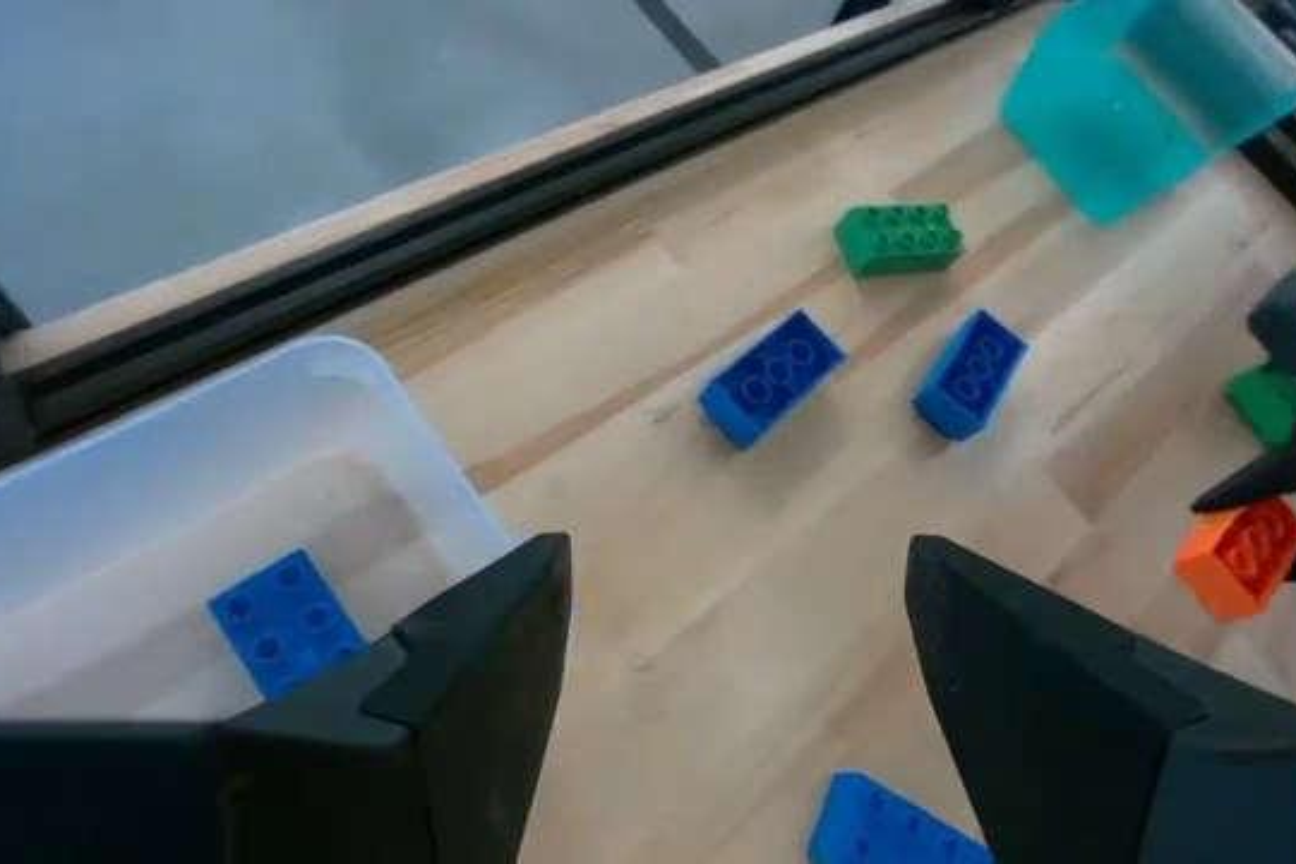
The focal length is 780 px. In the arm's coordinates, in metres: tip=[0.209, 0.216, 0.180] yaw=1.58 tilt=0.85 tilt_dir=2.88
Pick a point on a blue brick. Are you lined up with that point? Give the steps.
Blue brick: pixel (284, 618)
Where the gripper would land if it went straight down: (550, 725)
Gap right in the picture ≈ -0.092 m
Gap up in the picture ≈ 0.027 m
Picture right, in the arm's axes = (cos(yaw), sin(yaw)) = (cos(1.58), sin(1.58)) = (-0.009, 1.000)
Picture up, in the arm's axes = (-sin(yaw), cos(yaw)) = (-1.000, -0.009)
Move = gap right × picture right + gap up × picture up = -0.092 × (-0.009, 1.000) + 0.027 × (-1.000, -0.009) = (-0.026, -0.092) m
Target = tip + move = (0.209, 0.216) + (-0.026, -0.092) = (0.183, 0.124) m
Length of the move = √((-0.026)² + (-0.092)²) = 0.096 m
Lined up (within 0.02 m)? 0.096 ≥ 0.02, so no
